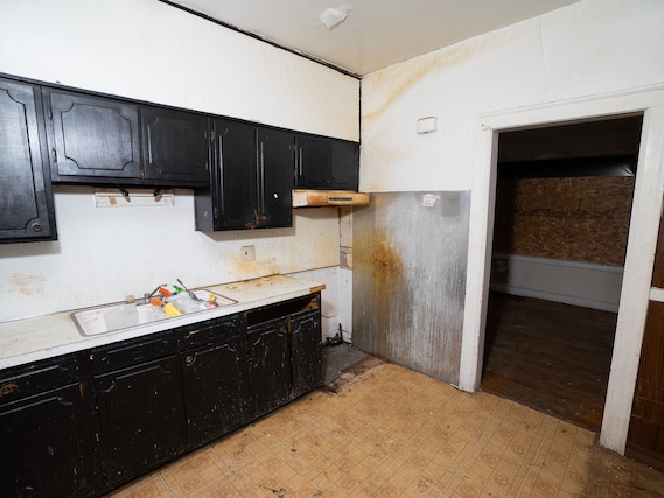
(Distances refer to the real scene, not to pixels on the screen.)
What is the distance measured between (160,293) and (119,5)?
1.74 metres

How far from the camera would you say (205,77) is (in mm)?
2190

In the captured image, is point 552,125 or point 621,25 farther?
point 552,125

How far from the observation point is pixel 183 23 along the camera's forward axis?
206cm

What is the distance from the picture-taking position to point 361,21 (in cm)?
221

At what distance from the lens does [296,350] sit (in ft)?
8.00

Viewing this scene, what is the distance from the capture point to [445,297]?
2.74 m

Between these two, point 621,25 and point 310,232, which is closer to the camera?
point 621,25

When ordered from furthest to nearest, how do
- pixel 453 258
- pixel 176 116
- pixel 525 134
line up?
pixel 525 134
pixel 453 258
pixel 176 116

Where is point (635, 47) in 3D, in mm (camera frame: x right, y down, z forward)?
(1729, -1149, 1797)

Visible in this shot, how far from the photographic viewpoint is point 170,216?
2289 mm

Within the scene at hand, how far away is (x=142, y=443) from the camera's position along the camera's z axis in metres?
1.76

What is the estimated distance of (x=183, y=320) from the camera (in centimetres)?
184

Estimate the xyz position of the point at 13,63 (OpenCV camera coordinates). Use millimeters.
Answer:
(-1566, -912, 1580)

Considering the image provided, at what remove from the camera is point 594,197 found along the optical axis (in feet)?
15.1

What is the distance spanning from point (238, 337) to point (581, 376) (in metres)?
3.06

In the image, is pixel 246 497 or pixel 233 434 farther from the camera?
pixel 233 434

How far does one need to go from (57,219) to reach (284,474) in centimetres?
198

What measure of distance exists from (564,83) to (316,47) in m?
1.81

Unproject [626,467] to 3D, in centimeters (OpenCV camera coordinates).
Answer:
(176, 130, 188)

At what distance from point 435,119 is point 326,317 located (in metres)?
2.21

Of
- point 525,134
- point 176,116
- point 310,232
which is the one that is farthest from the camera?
point 525,134

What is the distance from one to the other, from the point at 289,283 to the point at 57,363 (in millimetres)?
1502
